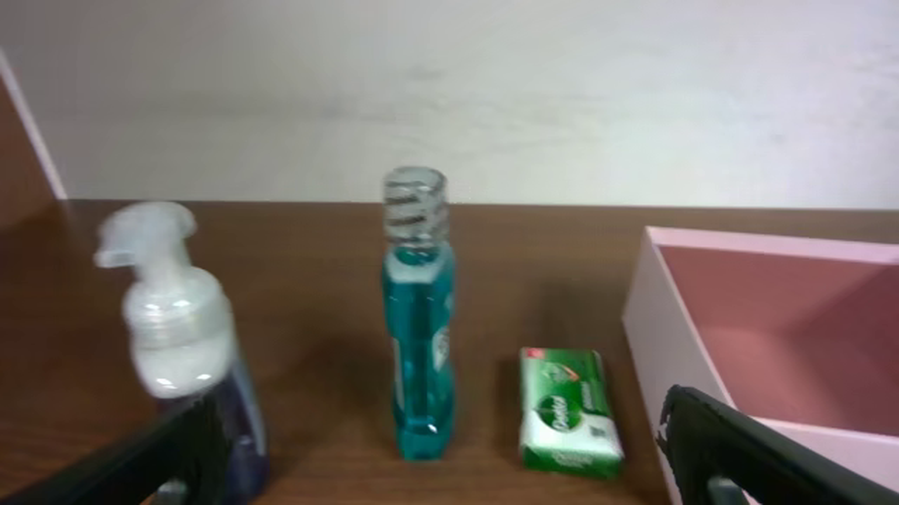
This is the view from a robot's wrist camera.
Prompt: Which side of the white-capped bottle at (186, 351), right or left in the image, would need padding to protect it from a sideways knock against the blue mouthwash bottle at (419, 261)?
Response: right

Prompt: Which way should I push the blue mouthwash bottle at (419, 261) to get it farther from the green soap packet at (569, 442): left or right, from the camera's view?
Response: left

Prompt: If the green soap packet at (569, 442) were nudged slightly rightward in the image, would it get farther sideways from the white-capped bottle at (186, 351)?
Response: yes

